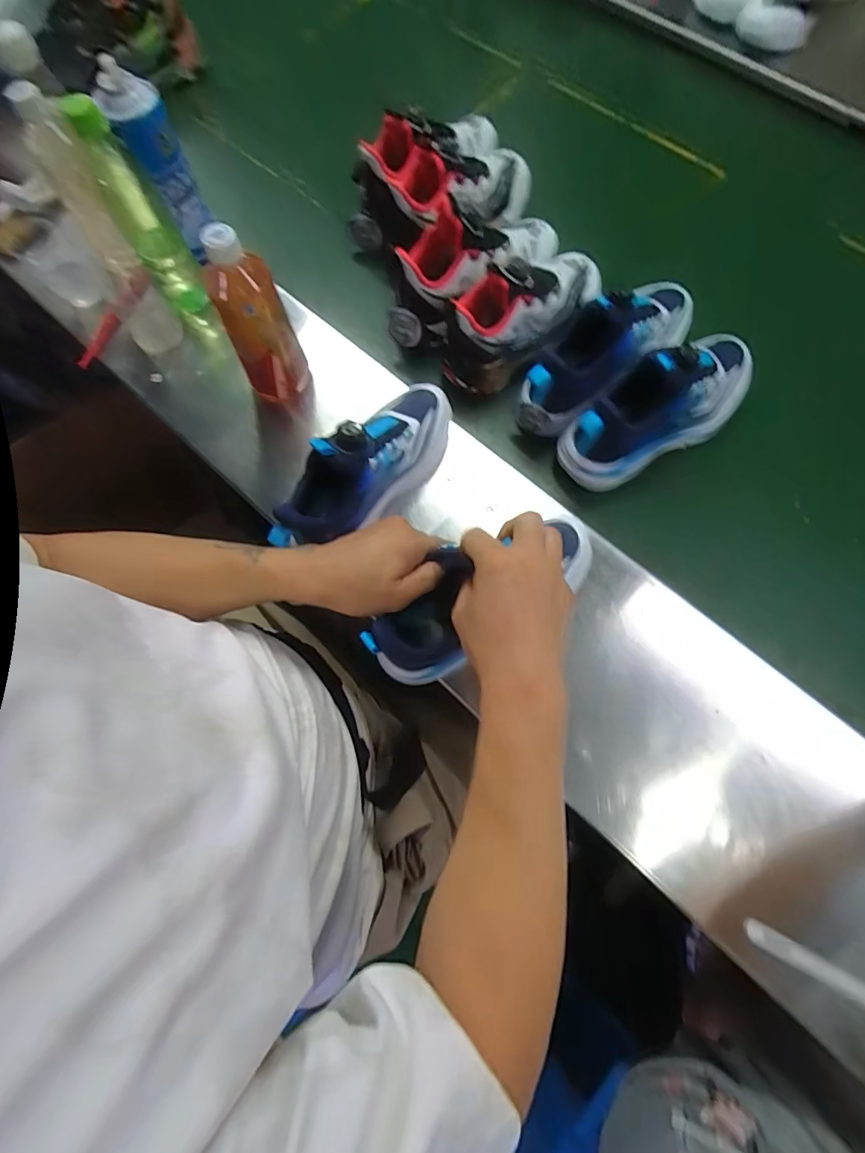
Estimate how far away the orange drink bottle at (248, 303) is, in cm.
52.7
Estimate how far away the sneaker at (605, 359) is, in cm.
58.1
